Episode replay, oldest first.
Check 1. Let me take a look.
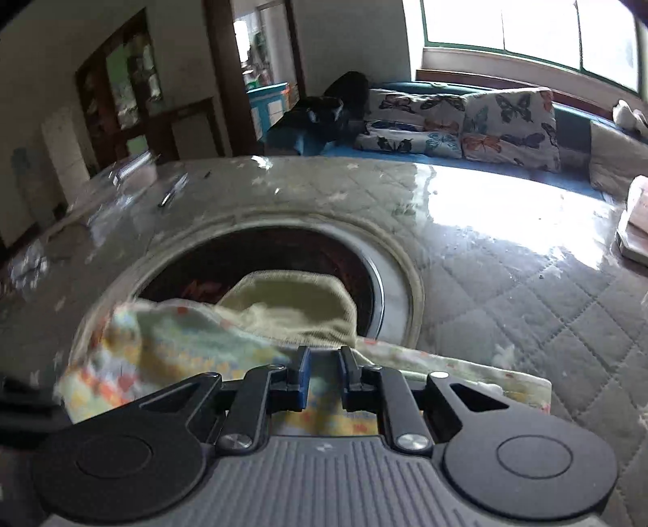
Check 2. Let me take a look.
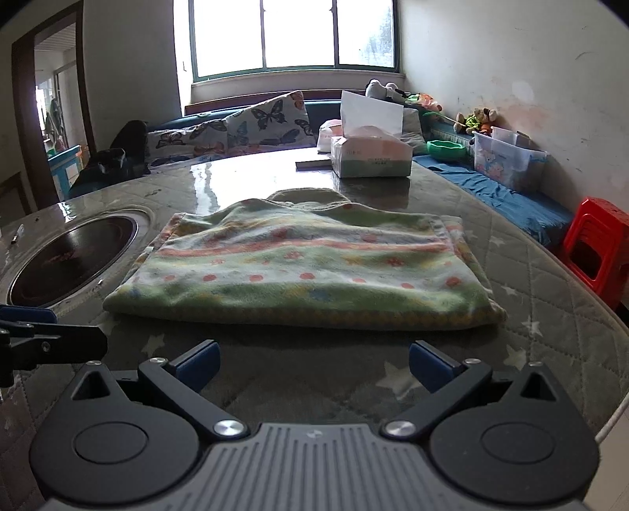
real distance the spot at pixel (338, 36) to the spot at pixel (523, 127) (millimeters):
2000
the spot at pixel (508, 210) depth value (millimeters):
1045
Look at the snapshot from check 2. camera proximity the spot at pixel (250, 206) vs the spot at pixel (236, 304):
spot at pixel (236, 304)
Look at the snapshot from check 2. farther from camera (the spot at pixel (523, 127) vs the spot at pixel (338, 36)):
spot at pixel (338, 36)
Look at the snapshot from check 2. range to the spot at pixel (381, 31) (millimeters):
2196
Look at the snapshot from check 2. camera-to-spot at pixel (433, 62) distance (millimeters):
1907
